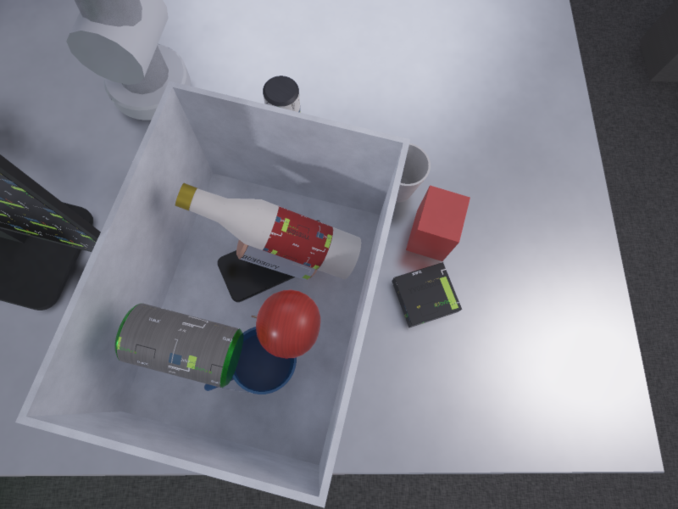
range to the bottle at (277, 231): 54.9 centimetres
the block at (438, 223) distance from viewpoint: 64.3 centimetres
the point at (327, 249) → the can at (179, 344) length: 20.5 centimetres
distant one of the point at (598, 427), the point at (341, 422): the point at (598, 427)
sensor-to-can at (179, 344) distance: 47.1 centimetres
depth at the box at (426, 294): 68.0 centimetres
